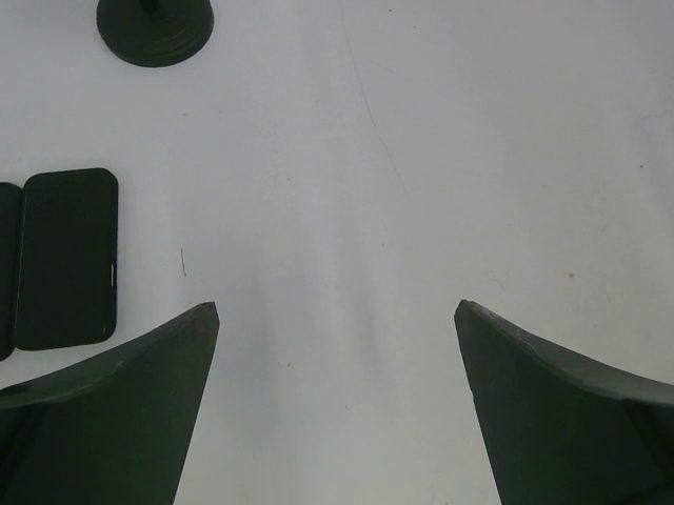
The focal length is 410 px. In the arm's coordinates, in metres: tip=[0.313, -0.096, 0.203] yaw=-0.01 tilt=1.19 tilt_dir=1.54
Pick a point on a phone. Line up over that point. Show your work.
Phone: at (66, 286)
Going straight down, the gripper lands at: (327, 350)
Offset right in the image: about -0.211 m
Offset up in the image: about 0.050 m
Image right, in the arm's axes = (cos(yaw), sin(yaw)) = (cos(-0.01), sin(-0.01)) = (1.000, -0.010)
Image up, in the arm's axes = (-sin(yaw), cos(yaw)) = (0.010, 1.000)
Move = offset right * image right + offset up * image up = -0.211 * (1.000, -0.010) + 0.050 * (0.010, 1.000) = (-0.210, 0.052) m
Target = tip + move = (0.313, -0.096) + (-0.210, 0.052) = (0.103, -0.044) m
Distance to move = sqrt((-0.210)^2 + 0.052^2) = 0.216 m
Lined up to begin with (within 0.02 m)? 0.216 >= 0.02, so no
